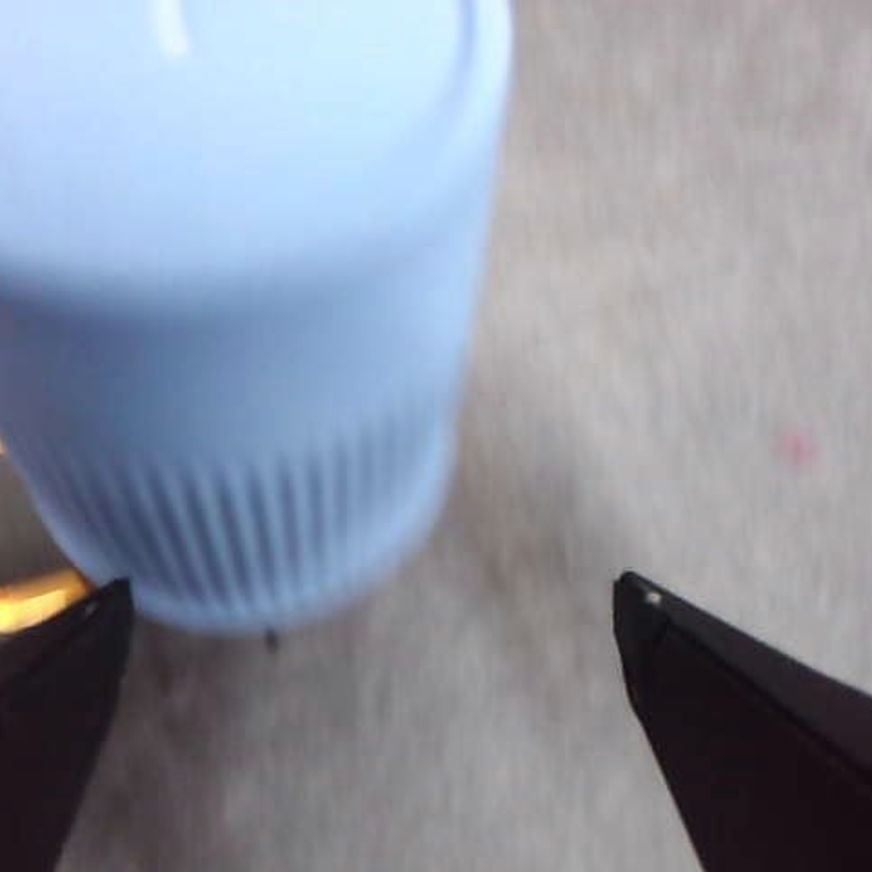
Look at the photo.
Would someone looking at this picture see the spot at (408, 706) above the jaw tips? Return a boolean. false
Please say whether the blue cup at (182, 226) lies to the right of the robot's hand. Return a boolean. false
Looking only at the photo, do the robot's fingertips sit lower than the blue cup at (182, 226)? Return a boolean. true
